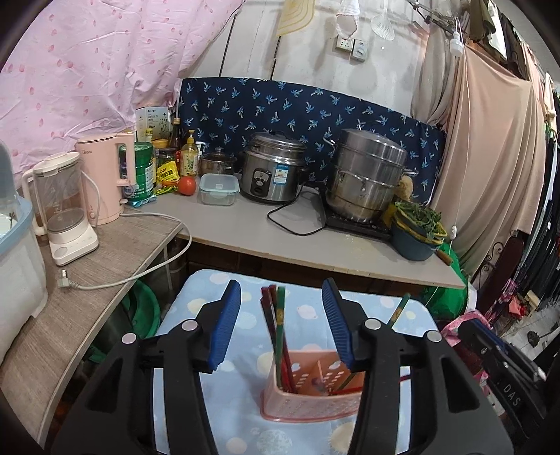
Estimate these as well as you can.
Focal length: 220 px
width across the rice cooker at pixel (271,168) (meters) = 0.226
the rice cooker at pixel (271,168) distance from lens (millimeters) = 772
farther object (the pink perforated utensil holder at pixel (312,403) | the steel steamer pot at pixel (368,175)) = steel steamer pot
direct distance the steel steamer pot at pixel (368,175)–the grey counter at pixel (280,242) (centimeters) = 37.4
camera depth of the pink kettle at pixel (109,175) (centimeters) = 43.3
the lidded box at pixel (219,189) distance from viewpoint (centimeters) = 73.0
